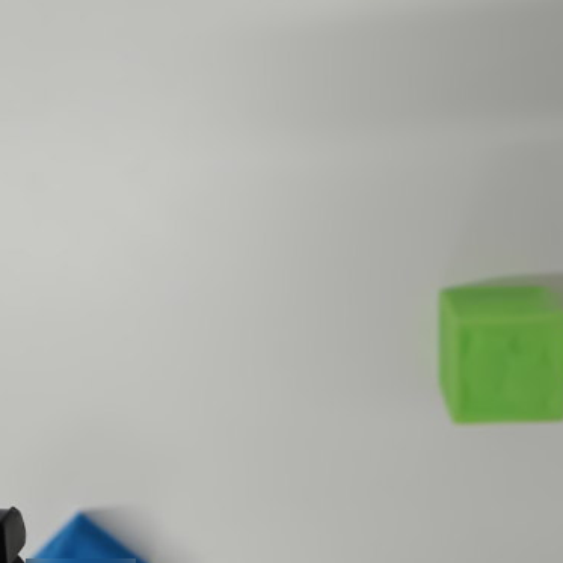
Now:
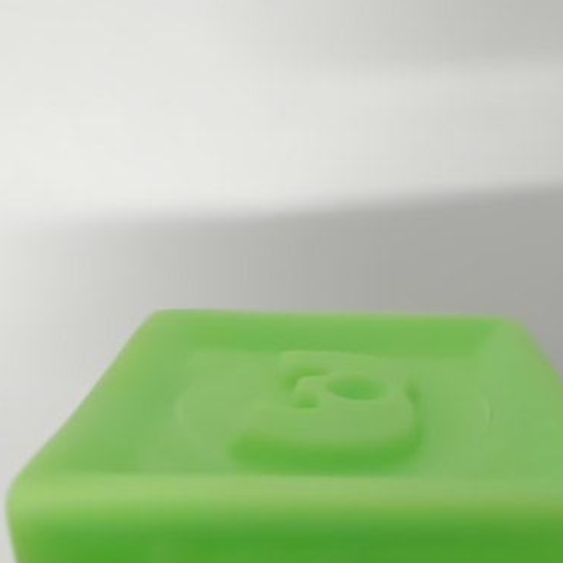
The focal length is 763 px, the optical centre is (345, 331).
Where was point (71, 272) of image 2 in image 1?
[379, 304]
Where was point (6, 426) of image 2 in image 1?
[347, 371]
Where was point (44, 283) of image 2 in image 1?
[367, 309]
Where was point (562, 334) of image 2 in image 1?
out of view
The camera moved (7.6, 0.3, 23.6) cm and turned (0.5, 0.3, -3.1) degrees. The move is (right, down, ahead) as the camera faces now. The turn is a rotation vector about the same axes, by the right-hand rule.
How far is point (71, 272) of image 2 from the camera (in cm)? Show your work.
Match in image 1: (379, 304)
Lens distortion: small
Without the rotation = (379, 304) rotated by (-0.5, -0.3, 3.1) degrees = (376, 312)
Shift in x = 376 - 71 = 305 px
Pixels from centre = 376 - 345 = 31 px
Depth = (focal length · move right - pixels from centre · move ahead) / shift = (763 · 7.6 - 31 · 23.6) / 305 = (5798.8 - 731.6) / 305 = 5067.2 / 305 = 16.6 cm
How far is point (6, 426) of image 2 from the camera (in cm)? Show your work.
Match in image 1: (347, 371)
Lens distortion: small
Without the rotation = (347, 371) rotated by (-0.5, -0.3, 3.1) degrees = (341, 378)
Shift in x = 341 - 6 = 335 px
Pixels from centre = 341 - 345 = -4 px
Depth = (focal length · move right - pixels from centre · move ahead) / shift = (763 · 7.6 - (-4) · 23.6) / 335 = (5798.8 - (-94.4)) / 335 = 5893.2 / 335 = 17.6 cm
